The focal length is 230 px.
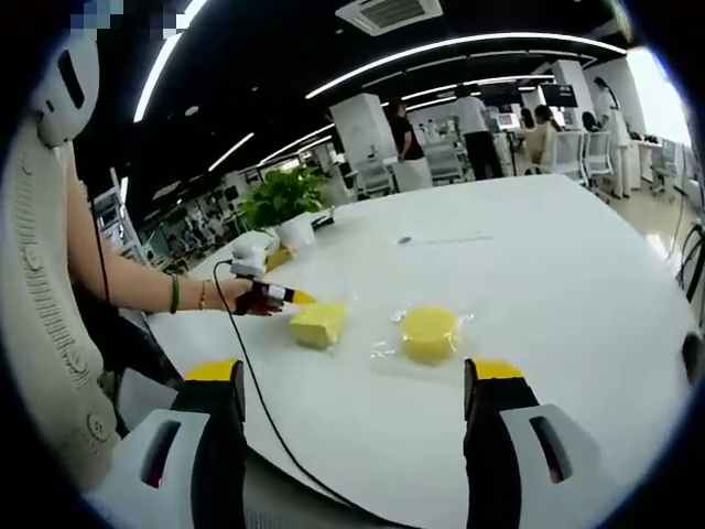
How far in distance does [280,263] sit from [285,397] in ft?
1.931

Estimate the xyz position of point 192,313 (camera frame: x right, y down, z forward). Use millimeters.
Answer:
(-628, 203, 728)

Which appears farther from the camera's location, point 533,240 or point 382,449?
point 533,240

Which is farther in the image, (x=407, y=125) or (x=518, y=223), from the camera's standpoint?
(x=407, y=125)

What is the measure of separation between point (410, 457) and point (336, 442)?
0.091 metres

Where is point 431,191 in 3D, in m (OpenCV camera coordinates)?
(0.372, -0.338, 1.042)

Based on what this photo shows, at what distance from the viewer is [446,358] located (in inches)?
10.83

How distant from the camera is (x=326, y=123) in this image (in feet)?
16.578

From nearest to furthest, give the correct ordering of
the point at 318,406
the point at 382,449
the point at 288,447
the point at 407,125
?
the point at 382,449 < the point at 288,447 < the point at 318,406 < the point at 407,125

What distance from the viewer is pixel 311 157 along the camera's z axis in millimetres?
5378

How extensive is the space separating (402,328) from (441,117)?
6.452m

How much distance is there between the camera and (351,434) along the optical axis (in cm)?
22.1

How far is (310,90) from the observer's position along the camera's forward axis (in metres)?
3.693

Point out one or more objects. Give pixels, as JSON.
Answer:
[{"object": "white bench", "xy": [573, 276]}]

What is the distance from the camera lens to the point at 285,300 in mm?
438

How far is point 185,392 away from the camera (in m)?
0.064

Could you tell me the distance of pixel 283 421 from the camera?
0.852 ft

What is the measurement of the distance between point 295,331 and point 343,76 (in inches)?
178.48
